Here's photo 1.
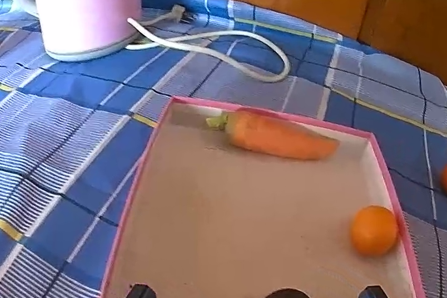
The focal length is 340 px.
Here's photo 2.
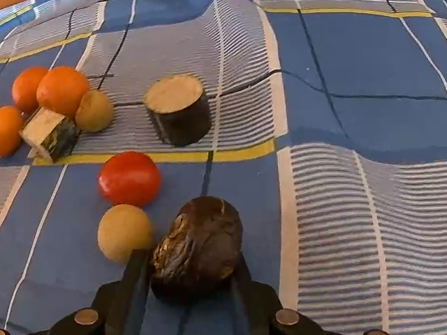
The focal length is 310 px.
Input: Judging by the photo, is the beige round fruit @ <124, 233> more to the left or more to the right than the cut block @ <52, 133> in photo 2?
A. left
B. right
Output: B
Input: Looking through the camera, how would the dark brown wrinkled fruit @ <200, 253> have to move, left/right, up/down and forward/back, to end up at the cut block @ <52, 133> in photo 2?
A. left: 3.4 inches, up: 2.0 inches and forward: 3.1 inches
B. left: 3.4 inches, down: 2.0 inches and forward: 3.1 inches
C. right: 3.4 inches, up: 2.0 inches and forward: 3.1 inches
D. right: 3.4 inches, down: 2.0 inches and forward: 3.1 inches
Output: A
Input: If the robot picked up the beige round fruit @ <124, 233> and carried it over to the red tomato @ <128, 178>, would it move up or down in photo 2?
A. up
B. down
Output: A
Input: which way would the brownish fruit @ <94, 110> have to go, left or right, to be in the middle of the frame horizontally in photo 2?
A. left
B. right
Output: B
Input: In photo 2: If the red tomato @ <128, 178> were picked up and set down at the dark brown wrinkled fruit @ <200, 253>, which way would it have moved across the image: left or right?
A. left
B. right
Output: B
